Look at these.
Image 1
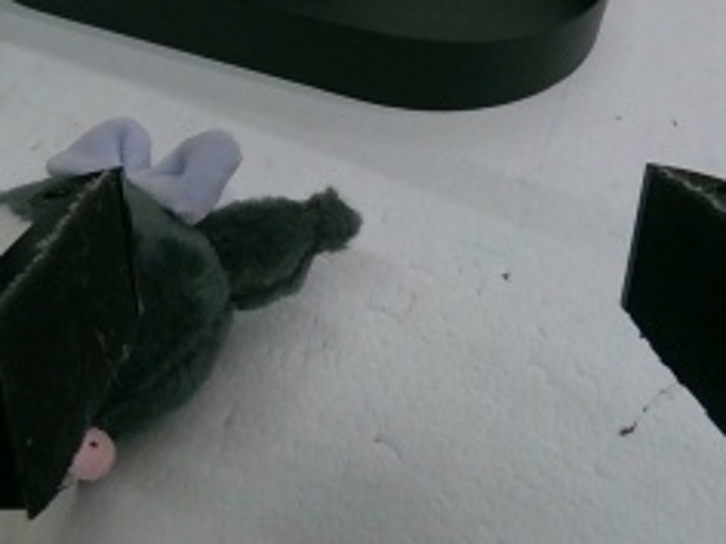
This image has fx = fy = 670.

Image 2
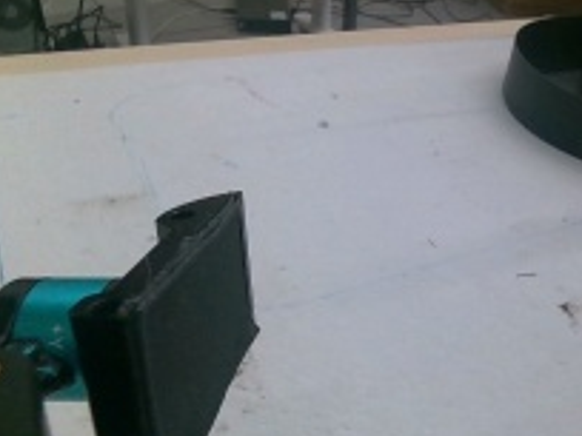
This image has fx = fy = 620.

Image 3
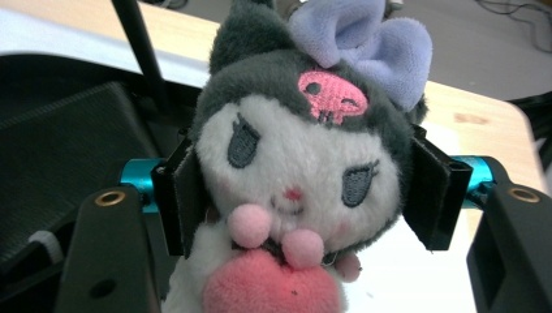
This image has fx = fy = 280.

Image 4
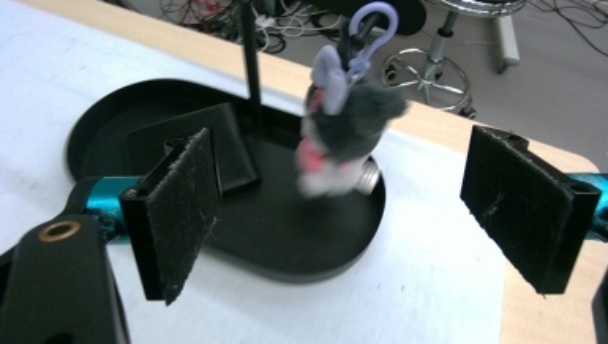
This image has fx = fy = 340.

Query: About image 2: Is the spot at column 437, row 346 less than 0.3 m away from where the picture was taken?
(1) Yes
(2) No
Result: 1
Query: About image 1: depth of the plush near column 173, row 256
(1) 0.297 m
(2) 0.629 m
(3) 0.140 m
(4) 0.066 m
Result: 3
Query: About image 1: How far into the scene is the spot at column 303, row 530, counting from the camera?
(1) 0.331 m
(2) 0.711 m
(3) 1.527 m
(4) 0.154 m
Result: 4
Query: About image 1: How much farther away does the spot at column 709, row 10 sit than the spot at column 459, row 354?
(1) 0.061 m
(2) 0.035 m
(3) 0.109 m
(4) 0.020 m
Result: 3
